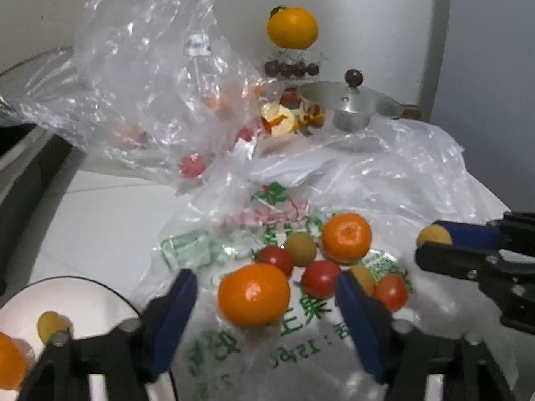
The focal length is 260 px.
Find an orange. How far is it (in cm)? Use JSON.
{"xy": [252, 295], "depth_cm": 13.9}
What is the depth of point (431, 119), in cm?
52.1
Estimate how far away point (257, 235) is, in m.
0.213
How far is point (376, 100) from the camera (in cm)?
35.4
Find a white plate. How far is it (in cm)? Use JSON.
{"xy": [93, 309], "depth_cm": 13.8}
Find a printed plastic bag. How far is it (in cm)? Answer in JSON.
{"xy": [152, 90], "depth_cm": 23.1}
